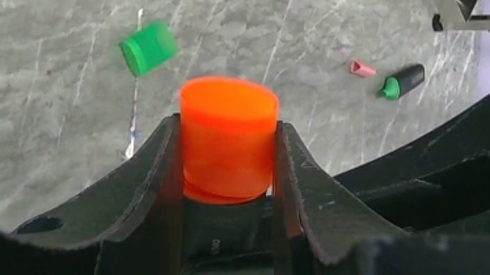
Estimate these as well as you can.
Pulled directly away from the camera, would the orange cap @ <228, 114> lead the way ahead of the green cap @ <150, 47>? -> No
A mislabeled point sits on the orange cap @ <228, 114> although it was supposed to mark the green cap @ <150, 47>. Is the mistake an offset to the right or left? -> Right
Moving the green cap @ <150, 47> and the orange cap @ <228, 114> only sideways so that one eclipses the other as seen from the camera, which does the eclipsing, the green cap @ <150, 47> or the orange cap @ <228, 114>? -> The orange cap
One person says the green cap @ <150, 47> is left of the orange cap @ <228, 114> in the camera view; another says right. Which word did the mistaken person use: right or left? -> Right
